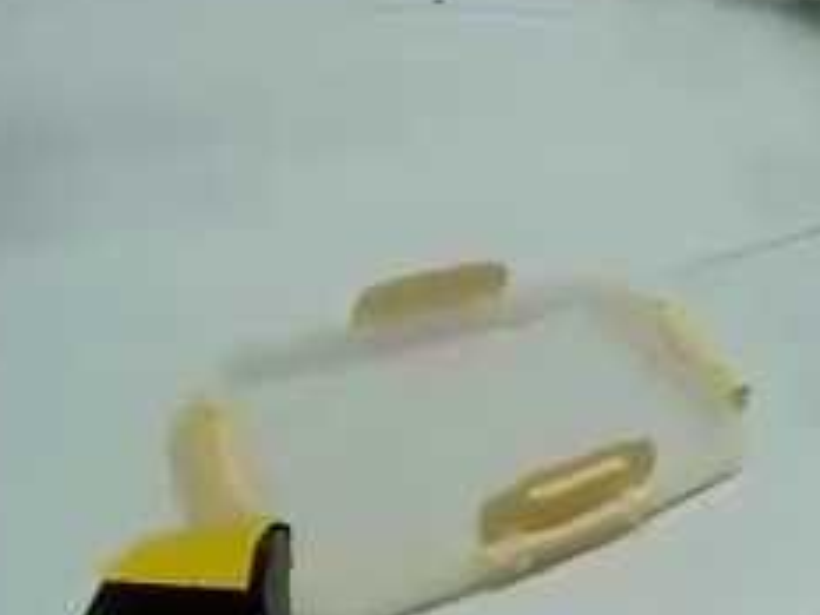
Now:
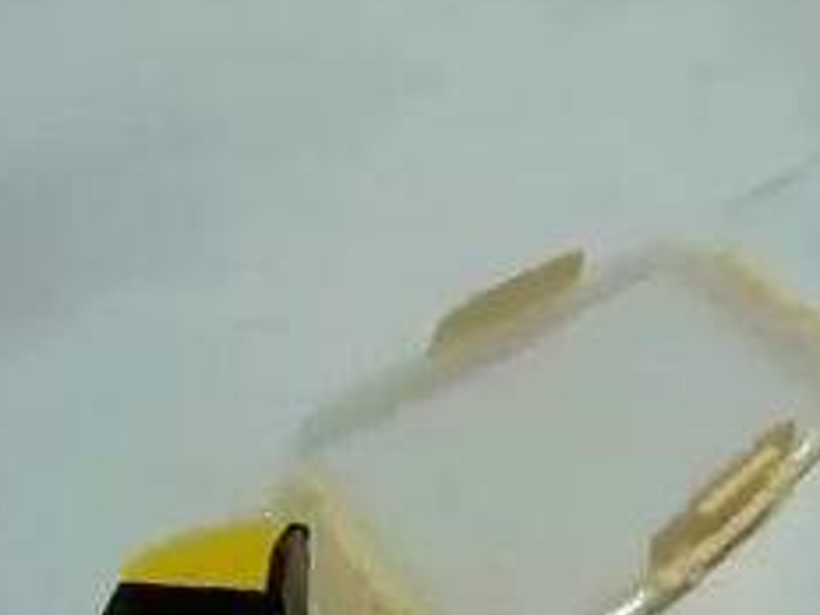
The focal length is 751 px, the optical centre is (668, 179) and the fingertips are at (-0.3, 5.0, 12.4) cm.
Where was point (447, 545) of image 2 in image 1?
[318, 484]
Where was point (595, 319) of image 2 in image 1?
[513, 335]
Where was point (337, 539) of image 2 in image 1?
[222, 455]
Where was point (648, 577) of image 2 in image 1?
[479, 550]
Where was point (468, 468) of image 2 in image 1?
[356, 428]
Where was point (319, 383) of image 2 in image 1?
[250, 328]
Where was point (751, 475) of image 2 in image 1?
[593, 478]
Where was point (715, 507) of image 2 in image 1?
[549, 497]
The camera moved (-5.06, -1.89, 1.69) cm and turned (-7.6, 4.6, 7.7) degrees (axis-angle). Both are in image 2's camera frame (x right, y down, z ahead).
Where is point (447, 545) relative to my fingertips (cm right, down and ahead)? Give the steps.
In image 1: (318, 484)
Lens distortion: too large to triangulate
Depth ≈ 18.4 cm
Right of the camera ≈ -6.1 cm
Down from the camera ≈ 10.1 cm
Offset = (right, down, depth) - fingertips = (-6.1, 10.1, 18.4) - (-0.3, 5.0, 12.4) = (-5.8, 5.1, 6.0) cm
If I closed now, would that point be between the fingertips? no
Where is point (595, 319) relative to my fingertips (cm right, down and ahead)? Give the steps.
In image 1: (513, 335)
Lens distortion: small
Corrected for the turn = (513, 335) rotated by (7.6, -4.6, -7.7) degrees = (469, 259)
Shift in x = 469 - 595 = -126 px
Pixels from centre = 469 - 668 = -199 px
Depth = (focal length · move right - pixels from centre · move ahead) / shift = (751 · (-5.06) - (-199) · 1.69) / (-126) = (-3800.06 - (-336.31)) / (-126) = -3463.75 / (-126) = 27.5 cm
Right of the camera = (x - centre x) · depth / focal length = (595 - 668) · 27.5 / 751 = -2.7 cm
Down from the camera = (y - centre y) · depth / focal length = (319 - 179) · 27.5 / 751 = 5.1 cm
Offset = (right, down, depth) - fingertips = (-2.7, 5.1, 27.5) - (-0.3, 5.0, 12.4) = (-2.4, 0.1, 15.1) cm
If I closed now, would that point be between the fingertips? no
